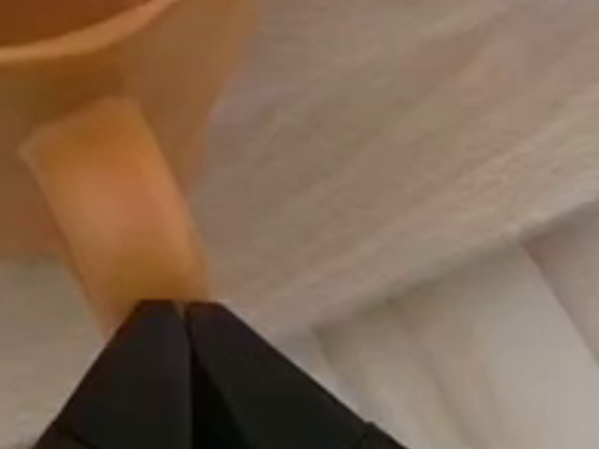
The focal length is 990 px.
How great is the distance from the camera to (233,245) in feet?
0.673

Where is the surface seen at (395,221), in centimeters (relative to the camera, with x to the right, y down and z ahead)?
(1.9, -0.1, 21.2)

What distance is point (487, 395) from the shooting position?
0.244m

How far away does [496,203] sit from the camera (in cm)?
21.7

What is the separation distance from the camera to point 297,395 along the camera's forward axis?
8.3 centimetres

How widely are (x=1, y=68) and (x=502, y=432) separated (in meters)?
0.172

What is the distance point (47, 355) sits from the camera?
0.190 metres

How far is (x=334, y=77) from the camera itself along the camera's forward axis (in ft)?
0.725

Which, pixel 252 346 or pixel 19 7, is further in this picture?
pixel 19 7

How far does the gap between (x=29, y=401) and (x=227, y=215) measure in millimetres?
56

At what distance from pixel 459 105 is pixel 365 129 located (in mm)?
21

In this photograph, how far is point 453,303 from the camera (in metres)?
0.251

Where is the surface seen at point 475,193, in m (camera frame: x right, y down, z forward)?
(0.035, -0.007, 0.217)

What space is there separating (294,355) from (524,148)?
6.9 centimetres

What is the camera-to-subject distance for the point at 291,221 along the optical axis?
0.209 meters

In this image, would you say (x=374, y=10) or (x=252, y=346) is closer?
(x=252, y=346)

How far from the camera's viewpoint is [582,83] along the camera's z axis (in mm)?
228

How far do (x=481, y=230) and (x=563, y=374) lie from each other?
0.054 m

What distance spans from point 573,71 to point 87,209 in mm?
146

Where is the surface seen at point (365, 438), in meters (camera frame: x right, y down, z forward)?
(0.004, 0.016, 0.077)
